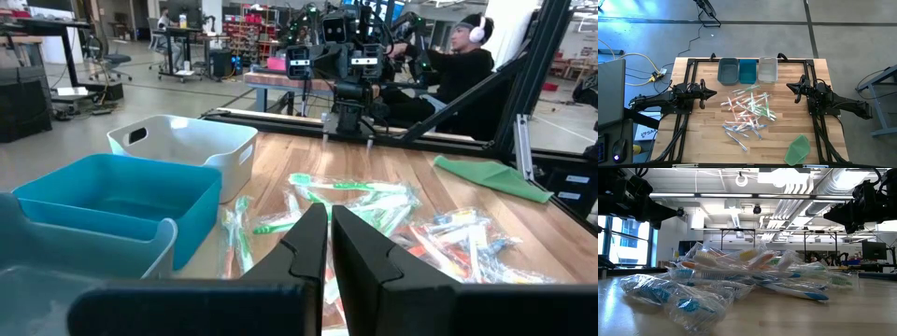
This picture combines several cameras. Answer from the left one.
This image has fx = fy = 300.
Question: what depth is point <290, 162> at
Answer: 61.7 cm.

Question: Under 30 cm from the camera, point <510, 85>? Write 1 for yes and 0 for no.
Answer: 0

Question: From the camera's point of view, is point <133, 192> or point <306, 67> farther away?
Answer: Point <306, 67>.

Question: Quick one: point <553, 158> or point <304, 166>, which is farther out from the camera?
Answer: Point <553, 158>.

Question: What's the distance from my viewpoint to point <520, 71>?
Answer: 65.7 cm.

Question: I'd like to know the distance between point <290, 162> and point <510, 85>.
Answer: 57.0 cm.

